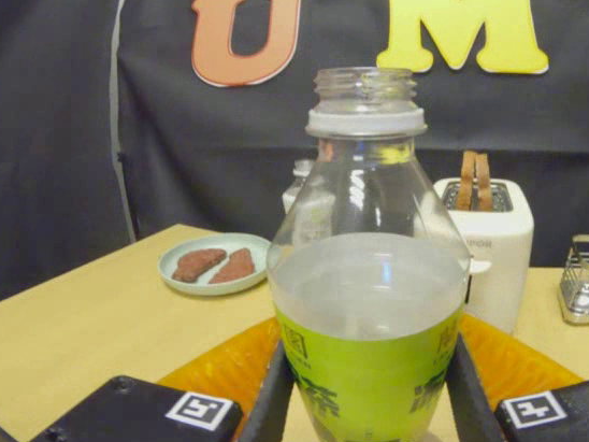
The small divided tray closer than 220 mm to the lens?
I can't find the small divided tray in this picture.
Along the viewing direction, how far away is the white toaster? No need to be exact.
296 mm.
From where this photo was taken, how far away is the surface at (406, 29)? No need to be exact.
513 mm.
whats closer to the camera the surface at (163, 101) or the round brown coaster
I can't tell, because I don't see any round brown coaster.
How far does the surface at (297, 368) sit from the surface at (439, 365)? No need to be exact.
50 mm.
